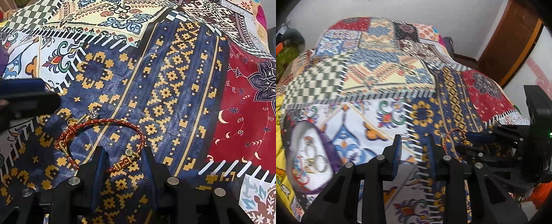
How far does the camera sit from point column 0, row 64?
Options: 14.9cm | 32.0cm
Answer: 14.9cm
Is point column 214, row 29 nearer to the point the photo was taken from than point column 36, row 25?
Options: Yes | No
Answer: Yes
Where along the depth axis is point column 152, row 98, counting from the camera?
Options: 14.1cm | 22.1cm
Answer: 14.1cm
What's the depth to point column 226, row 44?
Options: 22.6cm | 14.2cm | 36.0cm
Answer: 14.2cm
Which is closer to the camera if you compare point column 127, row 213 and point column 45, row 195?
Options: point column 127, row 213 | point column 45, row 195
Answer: point column 45, row 195
